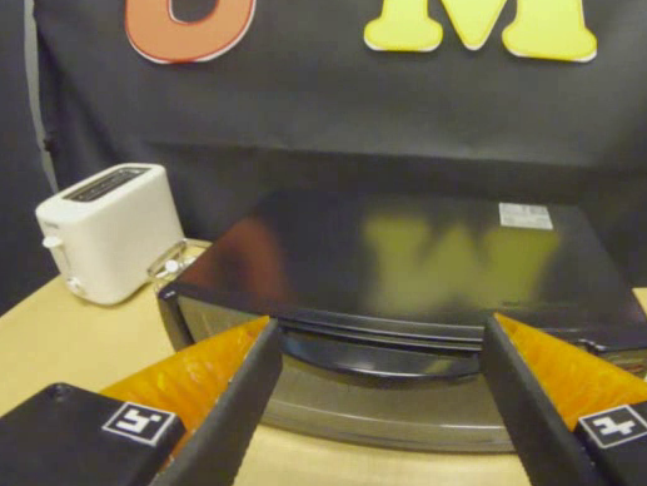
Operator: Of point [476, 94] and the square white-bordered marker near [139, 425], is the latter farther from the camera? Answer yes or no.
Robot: no
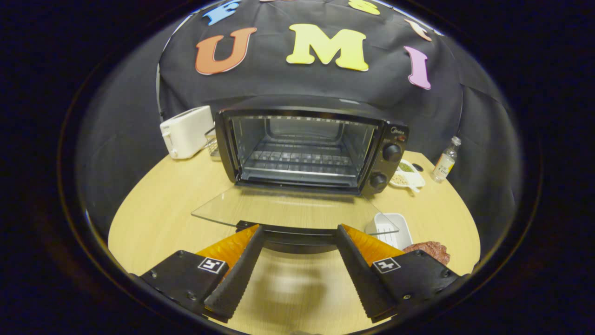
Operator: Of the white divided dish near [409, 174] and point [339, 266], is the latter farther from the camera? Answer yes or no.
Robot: no
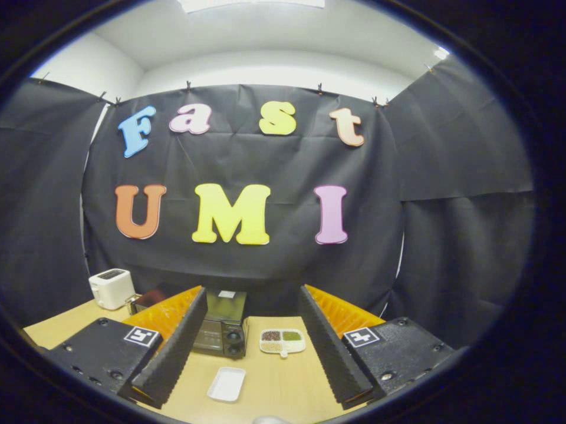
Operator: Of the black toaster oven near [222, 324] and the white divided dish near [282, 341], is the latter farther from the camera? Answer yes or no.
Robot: yes
